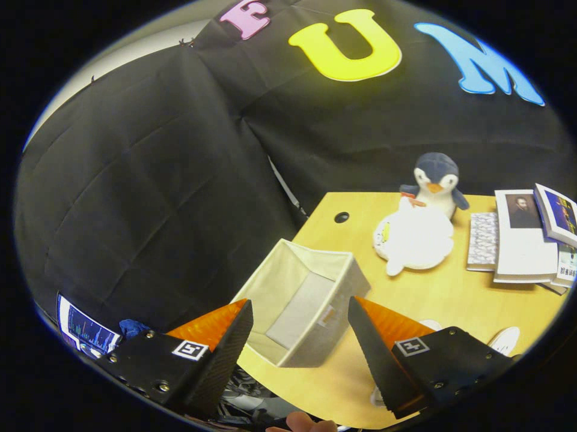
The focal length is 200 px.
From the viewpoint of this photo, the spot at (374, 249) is 0.515 m away.
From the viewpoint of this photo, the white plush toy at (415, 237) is 0.350 m away.
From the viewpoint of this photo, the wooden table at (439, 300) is 0.294 m away.
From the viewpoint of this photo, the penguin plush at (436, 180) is 0.333 m away.
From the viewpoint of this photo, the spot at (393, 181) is 0.642 m away.
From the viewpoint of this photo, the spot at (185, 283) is 0.808 m away.
